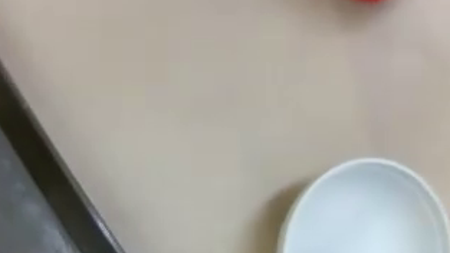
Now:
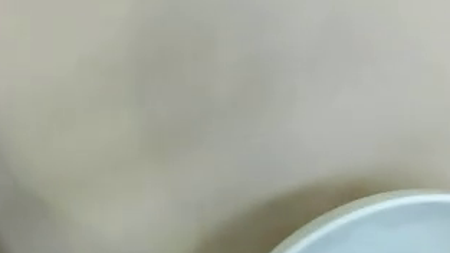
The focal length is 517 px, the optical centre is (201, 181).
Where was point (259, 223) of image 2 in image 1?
[250, 185]
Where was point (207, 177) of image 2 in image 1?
[218, 163]
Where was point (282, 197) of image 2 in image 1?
[259, 169]
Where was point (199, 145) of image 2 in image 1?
[211, 146]
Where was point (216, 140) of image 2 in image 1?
[220, 141]
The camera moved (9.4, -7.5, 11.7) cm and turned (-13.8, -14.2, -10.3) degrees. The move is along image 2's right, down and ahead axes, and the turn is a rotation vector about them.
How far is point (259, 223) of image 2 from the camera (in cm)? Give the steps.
Same point in image 1: (250, 185)
Lens distortion: small
Without the rotation = (250, 185) rotated by (13.8, 14.2, 10.3) degrees = (398, 77)
Shift in y = 77 - 223 = -146 px
Pixels from centre = 77 - 181 = -104 px
Depth = (focal length * move down - pixels from centre * move ahead) / shift = (517 * (-7.5) - (-104) * 11.7) / (-146) = (-3877.5 - (-1216.8)) / (-146) = -2660.7 / (-146) = 18.2 cm
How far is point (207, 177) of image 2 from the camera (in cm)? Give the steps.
Same point in image 1: (218, 163)
Lens distortion: small
Without the rotation = (218, 163) rotated by (13.8, 14.2, 10.3) degrees = (368, 47)
Shift in x = 368 - 207 = 161 px
Pixels from centre = 368 - 201 = 167 px
Depth = (focal length * move right - pixels from centre * move ahead) / shift = (517 * 9.4 - 167 * 11.7) / 161 = (4859.8 - 1953.9) / 161 = 2905.9 / 161 = 18.0 cm
